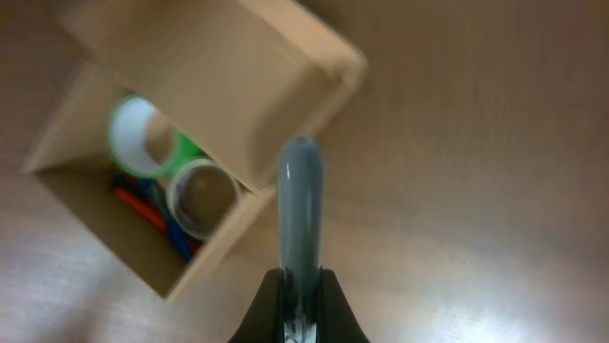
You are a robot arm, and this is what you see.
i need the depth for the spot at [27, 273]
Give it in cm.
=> 43.4 cm
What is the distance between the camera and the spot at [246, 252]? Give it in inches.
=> 14.4 in
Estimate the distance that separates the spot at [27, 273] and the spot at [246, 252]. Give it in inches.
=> 13.2 in
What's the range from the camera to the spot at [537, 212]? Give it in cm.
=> 30.0 cm
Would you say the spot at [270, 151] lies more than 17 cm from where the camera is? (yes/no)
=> Yes
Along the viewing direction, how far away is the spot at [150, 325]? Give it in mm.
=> 400 mm
